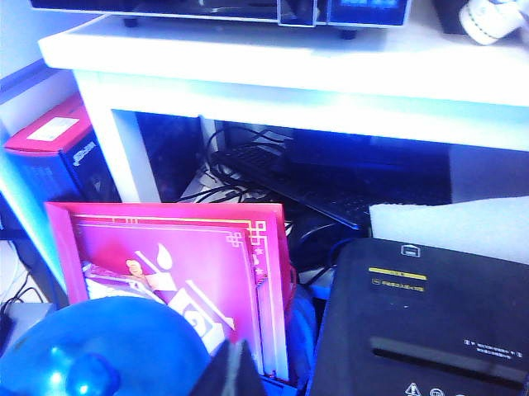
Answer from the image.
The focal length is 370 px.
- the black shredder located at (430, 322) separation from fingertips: 14.7 inches
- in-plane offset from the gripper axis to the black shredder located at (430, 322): 7.0 inches to the right / 9.7 inches down
